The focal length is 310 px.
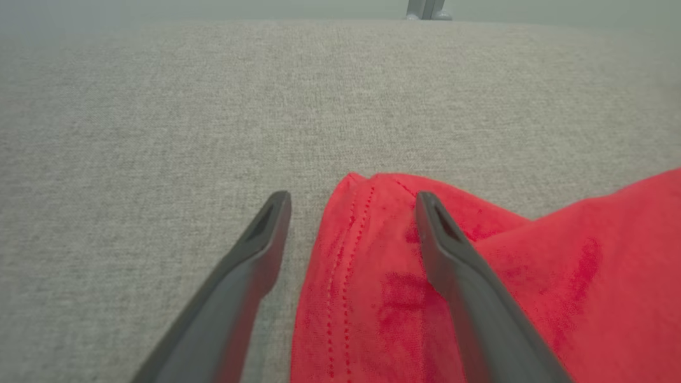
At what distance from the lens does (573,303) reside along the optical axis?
0.333ft

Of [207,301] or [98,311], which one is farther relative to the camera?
[98,311]

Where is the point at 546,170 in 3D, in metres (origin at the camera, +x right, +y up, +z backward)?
(0.095, 0.010, -0.141)

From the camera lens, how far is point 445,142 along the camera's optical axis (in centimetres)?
15.0

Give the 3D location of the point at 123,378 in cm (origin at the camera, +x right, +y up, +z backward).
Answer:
(-6.3, -5.4, -8.9)

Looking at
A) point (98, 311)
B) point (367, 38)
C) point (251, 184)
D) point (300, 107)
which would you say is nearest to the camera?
point (98, 311)

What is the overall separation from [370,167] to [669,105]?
0.660ft

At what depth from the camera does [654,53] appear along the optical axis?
232 millimetres

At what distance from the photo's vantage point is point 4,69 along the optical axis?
0.608 ft

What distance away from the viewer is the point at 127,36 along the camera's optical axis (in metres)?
0.21

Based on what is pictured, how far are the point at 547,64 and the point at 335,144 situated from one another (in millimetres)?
167

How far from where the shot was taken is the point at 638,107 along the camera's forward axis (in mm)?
176

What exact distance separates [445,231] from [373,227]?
0.03m

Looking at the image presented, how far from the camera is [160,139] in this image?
0.475 feet

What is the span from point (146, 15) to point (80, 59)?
0.39 metres

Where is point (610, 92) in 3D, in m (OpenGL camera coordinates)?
(0.169, 0.062, -0.185)

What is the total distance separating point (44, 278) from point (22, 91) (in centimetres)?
13.5

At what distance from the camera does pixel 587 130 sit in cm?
16.0

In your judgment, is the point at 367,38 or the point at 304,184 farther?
the point at 367,38

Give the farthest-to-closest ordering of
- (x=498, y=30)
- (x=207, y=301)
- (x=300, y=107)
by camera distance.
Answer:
(x=498, y=30) > (x=300, y=107) > (x=207, y=301)

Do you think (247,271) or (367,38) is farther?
(367,38)

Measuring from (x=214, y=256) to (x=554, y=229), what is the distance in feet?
0.40

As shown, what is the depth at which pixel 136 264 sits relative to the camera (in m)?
0.11
